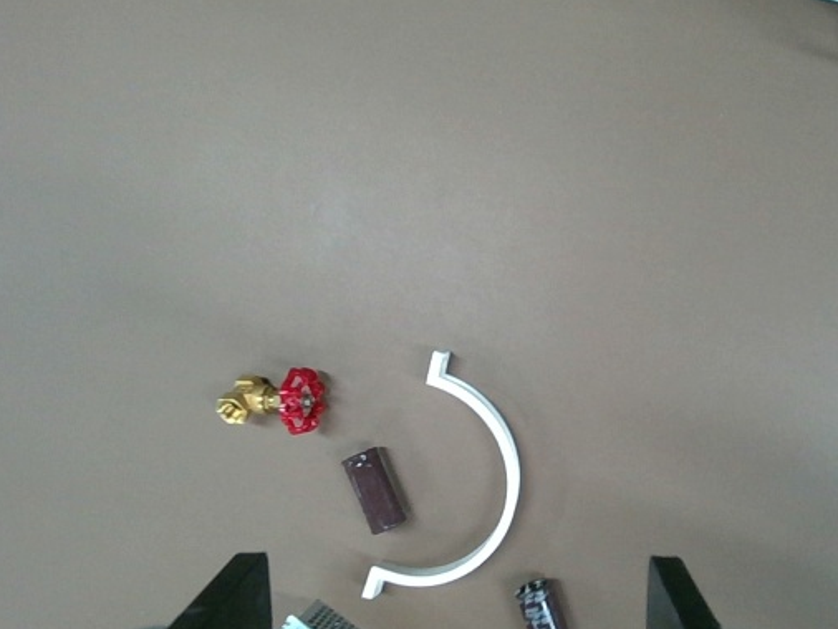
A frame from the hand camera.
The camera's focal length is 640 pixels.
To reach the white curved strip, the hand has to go left.
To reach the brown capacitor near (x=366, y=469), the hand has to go left.
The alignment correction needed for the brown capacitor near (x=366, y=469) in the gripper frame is 90 millimetres left and 57 millimetres down.
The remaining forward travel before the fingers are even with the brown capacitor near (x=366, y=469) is 317 millimetres.
